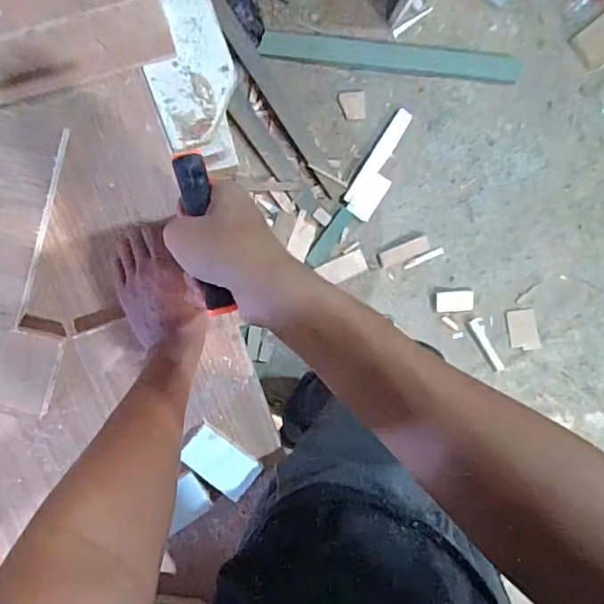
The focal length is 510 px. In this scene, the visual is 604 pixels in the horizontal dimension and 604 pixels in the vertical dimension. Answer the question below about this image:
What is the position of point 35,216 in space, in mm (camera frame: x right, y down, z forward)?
(-264, -84, 502)

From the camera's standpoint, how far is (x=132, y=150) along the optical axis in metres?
0.525

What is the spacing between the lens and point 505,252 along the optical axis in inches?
51.27

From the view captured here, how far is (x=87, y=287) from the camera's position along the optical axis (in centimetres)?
53.5

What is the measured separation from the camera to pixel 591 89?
126.0 cm

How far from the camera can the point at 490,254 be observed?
4.297ft

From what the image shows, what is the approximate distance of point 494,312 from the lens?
1.322 meters

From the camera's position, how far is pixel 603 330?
134.2cm

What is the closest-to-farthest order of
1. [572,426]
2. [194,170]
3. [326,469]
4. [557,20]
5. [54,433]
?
[194,170] → [326,469] → [54,433] → [557,20] → [572,426]

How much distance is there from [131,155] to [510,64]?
3.510ft

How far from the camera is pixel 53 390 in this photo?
52.6cm

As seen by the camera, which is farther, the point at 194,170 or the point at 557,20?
the point at 557,20

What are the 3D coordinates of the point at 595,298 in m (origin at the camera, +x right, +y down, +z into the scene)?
(0.770, -0.008, 1.334)

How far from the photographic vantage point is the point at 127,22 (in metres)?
0.492

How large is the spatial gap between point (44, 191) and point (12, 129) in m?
0.066

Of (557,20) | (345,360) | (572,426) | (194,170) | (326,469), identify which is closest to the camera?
(345,360)

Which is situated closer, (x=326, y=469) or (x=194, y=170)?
(x=194, y=170)

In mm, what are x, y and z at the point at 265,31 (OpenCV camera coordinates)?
(-86, -629, 1182)

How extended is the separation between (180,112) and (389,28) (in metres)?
0.902

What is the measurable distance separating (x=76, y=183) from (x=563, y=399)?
128.5 centimetres

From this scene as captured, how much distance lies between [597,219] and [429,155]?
18.66 inches

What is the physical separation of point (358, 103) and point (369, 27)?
17.7 cm

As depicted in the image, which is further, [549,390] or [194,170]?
[549,390]
